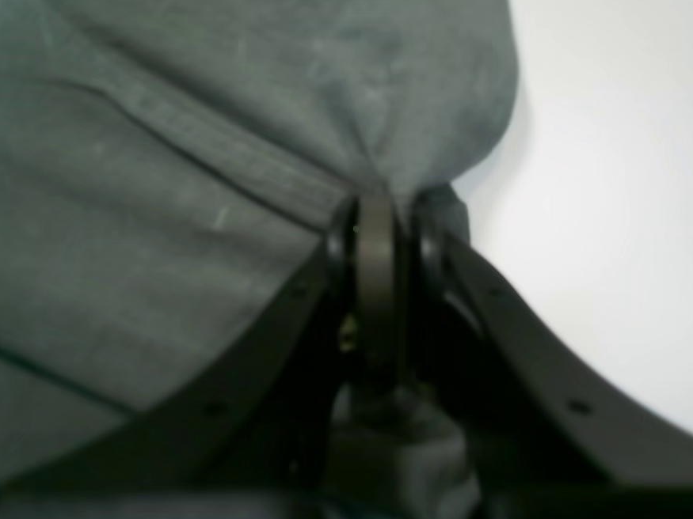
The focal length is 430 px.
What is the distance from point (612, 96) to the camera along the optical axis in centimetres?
14.5

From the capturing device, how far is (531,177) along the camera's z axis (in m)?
0.14

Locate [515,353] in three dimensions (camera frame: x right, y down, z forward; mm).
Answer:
(26, 15, 65)

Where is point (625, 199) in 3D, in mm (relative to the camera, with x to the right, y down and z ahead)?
(97, -21, 141)

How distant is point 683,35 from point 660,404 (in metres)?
0.14

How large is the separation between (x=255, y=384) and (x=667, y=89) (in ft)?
0.57

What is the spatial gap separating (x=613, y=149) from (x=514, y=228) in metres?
0.05

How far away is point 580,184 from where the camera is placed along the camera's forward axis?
142mm

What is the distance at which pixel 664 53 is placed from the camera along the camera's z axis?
0.486 feet

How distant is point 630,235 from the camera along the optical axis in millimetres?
139

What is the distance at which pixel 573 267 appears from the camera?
13.8 cm

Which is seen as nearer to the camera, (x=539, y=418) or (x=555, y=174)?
(x=539, y=418)

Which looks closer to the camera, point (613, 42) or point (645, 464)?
point (645, 464)

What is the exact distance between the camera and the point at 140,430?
5.6 centimetres

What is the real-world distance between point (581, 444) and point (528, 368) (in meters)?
0.01

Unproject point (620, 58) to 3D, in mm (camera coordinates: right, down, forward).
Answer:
(99, -73, 147)

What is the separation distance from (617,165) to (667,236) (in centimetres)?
3.0

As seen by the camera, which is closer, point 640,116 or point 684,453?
point 684,453

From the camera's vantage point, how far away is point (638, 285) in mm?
137

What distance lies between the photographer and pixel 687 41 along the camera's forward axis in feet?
0.49

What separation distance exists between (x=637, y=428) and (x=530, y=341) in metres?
0.02
